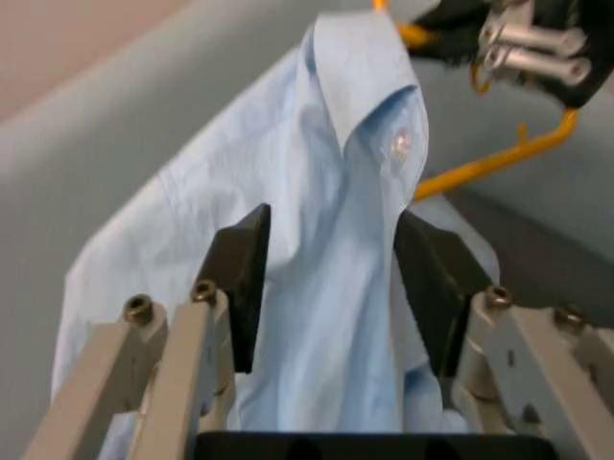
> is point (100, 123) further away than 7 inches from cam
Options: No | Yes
Yes
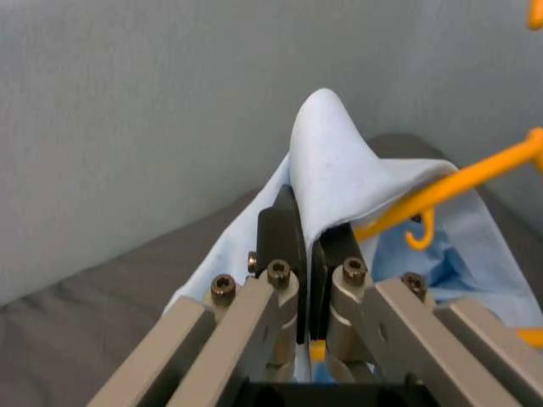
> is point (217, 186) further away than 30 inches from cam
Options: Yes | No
No
